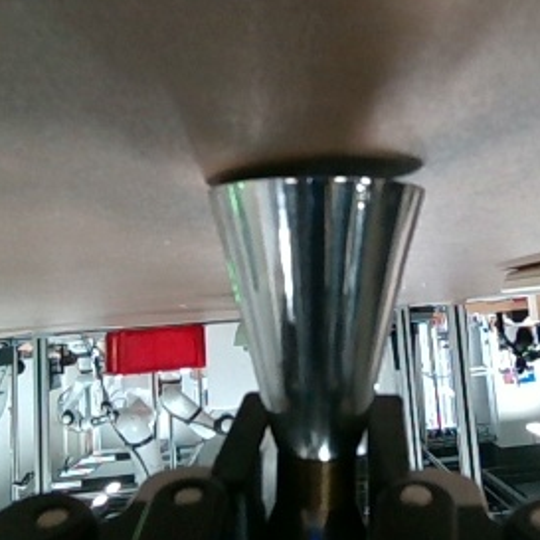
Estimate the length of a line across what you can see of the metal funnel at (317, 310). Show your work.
True span ≈ 4.9 cm
Endpoints: (317, 177), (317, 461)
Span in the image = 461 − 177 = 284 px
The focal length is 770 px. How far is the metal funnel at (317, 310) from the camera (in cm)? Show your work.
Distance from the camera = focal length × true span ÷ span in the image = 770 × 4.9 ÷ 284 = 13.3 cm
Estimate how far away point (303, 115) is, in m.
0.102
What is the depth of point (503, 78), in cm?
9.4
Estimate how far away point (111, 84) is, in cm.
8.5
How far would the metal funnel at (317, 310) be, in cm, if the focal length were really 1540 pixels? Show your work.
Distance from the camera = focal length × true span ÷ span in the image = 1540 × 4.9 ÷ 284 = 26.6 cm
